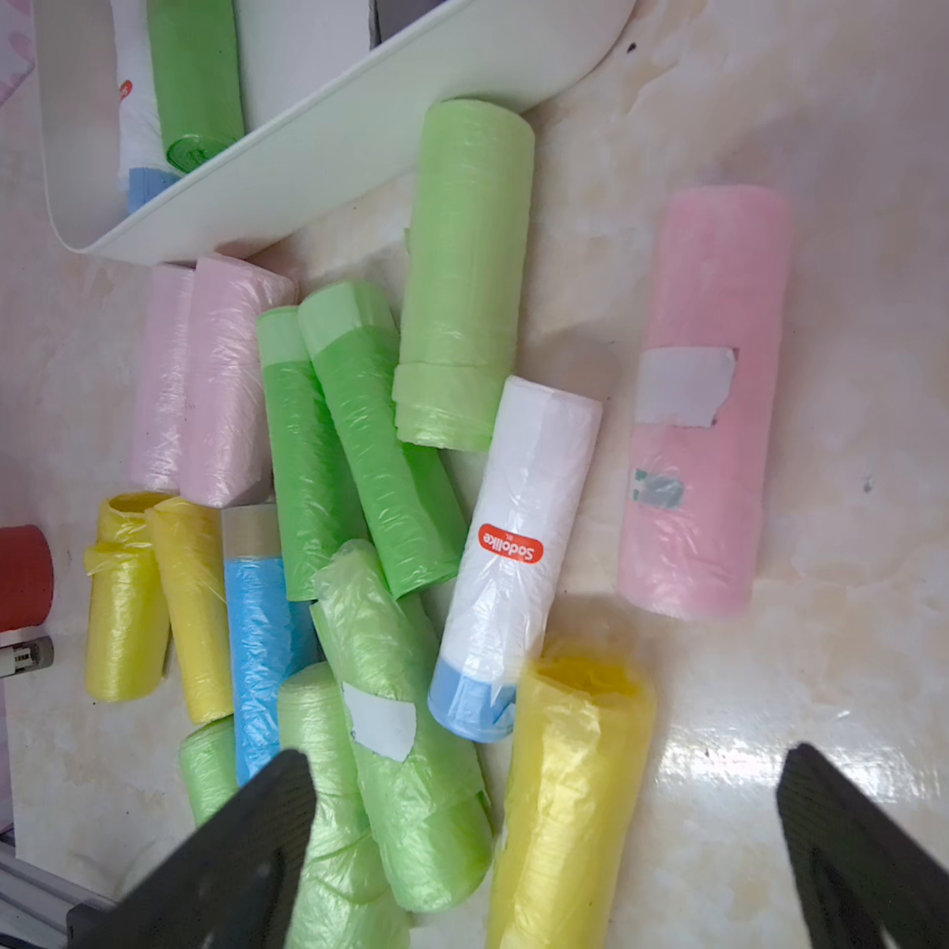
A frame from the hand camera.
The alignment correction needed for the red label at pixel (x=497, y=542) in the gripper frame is 1.7 centimeters left and 3.2 centimeters down.
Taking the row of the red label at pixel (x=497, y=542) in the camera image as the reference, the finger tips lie below it.
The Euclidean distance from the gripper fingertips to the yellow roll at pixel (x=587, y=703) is 11.1 centimeters.
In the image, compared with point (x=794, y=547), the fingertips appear lower.
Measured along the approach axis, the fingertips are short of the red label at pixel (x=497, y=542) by 12.2 centimeters.
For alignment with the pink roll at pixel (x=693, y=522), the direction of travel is right.
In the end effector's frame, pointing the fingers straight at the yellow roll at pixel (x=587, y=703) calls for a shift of 1.8 centimeters right and 7.3 centimeters down.
